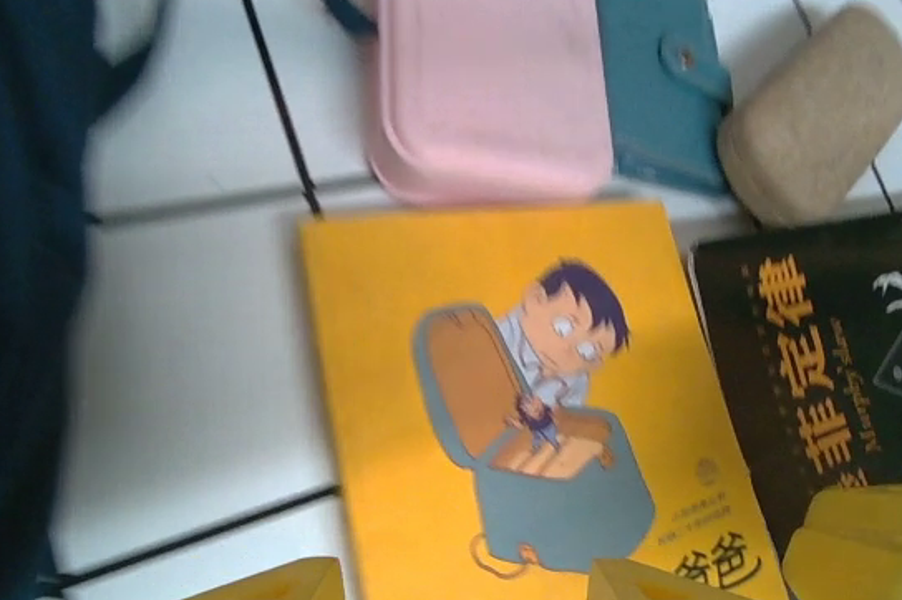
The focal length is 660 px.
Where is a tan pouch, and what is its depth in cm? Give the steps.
Location: (796, 146)
Opposite edges: (774, 71), (866, 166)
Span in pixels = sqrt((866 - 774)^2 + (166 - 71)^2) = 132 px
Physical span: about 5.9 cm
Distance = focal length * physical span / span in pixels = 660 * 5.9 / 132 = 29.5 cm
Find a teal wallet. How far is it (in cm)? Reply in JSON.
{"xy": [667, 77], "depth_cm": 28.6}
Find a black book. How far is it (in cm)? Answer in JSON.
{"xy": [848, 329], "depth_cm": 28.7}
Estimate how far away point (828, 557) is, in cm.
16.7
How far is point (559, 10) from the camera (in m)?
0.258
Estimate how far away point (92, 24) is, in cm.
20.1
